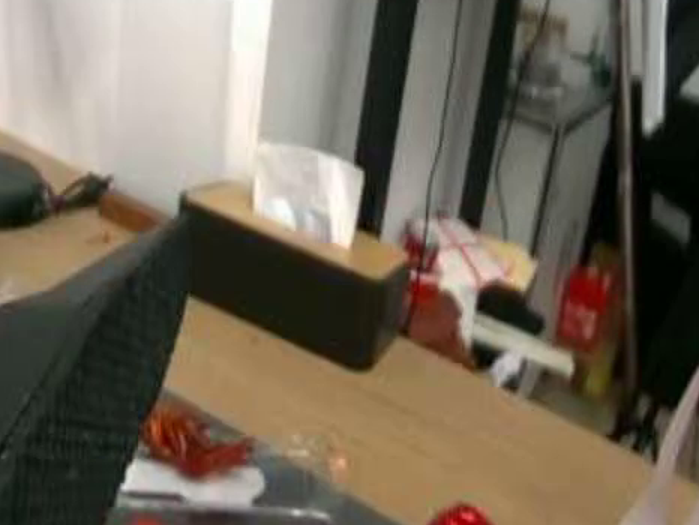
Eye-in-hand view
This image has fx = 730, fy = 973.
Let me know the depth of point (222, 467). Report lengths in mm. Leave out the unit.
558

In this picture, how far from the camera is point (179, 65)? Report lengths in mm. Leave out the unit.
838

Is the camera closer to point (317, 522) than to point (446, 207)?
yes

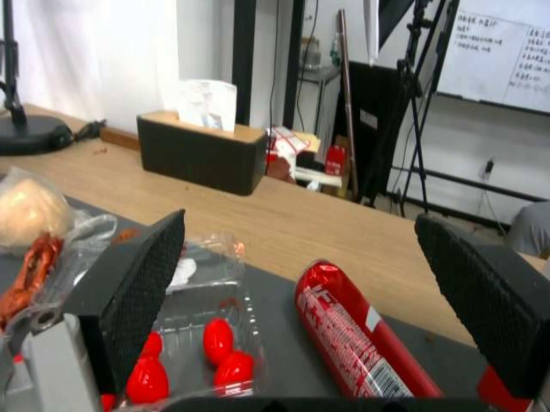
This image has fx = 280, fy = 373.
Let me know the depth of point (395, 50). Report lengths in mm. Leave out the unit.
2149

In this picture, how far from the camera is point (66, 18)? Report lengths in mm. Leave out the unit.
628

Is the camera closer to point (214, 350) than to point (542, 154)?
yes

